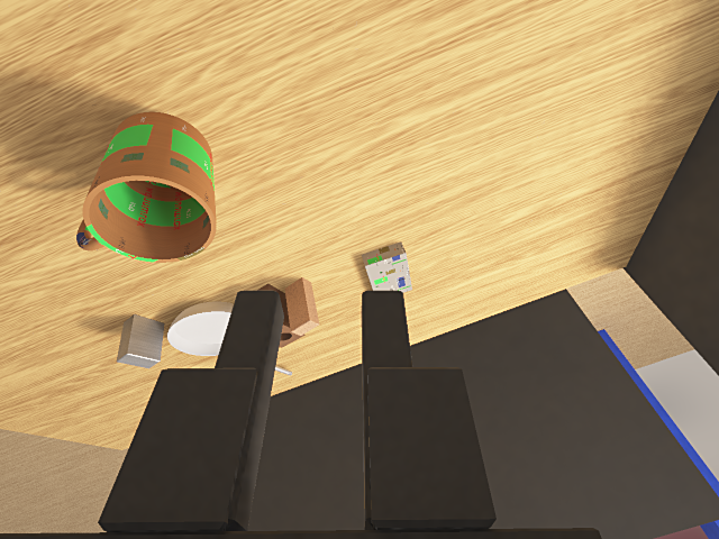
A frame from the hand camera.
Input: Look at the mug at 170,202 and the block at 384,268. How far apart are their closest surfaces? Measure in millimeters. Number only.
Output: 218
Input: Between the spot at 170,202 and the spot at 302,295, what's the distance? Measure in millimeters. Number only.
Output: 203
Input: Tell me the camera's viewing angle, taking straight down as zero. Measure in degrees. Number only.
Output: 53
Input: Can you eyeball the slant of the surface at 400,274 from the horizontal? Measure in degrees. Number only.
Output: 0
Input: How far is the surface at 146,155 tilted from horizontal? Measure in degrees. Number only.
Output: 88
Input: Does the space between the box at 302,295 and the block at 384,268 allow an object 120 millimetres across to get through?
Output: no
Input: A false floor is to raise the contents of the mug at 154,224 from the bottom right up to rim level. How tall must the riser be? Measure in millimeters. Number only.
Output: 89
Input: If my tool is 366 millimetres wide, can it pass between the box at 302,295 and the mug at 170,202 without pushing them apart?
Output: no
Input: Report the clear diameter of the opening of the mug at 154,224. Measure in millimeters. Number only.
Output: 78
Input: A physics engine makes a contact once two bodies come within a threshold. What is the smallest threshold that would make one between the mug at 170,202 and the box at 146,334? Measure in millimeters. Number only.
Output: 193
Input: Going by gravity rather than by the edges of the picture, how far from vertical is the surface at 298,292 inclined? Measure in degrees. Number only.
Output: 1
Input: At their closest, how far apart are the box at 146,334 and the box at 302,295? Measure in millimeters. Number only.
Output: 175
